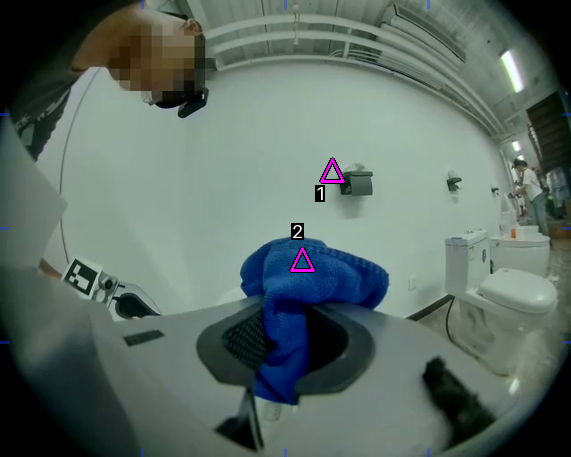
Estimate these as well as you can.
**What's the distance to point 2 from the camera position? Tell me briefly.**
Somewhere near 8.9 centimetres.

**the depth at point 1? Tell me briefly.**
About 76.0 centimetres from the camera.

